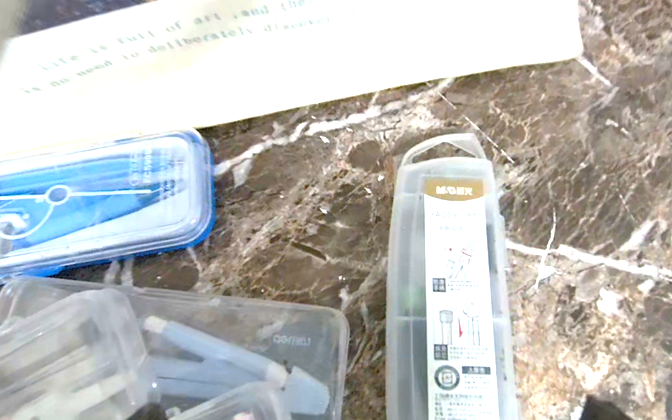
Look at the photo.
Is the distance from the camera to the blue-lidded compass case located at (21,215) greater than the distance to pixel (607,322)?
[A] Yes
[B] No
A

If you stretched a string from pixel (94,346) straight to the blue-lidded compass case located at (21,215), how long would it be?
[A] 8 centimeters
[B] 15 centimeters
A

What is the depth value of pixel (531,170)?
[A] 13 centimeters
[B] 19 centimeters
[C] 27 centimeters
B

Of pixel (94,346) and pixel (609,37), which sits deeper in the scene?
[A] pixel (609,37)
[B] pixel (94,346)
A

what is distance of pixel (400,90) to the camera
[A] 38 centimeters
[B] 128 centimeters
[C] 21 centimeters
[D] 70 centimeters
C

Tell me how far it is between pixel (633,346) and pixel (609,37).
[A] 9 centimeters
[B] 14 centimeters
B

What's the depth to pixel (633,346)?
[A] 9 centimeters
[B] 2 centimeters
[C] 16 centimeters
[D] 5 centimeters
C

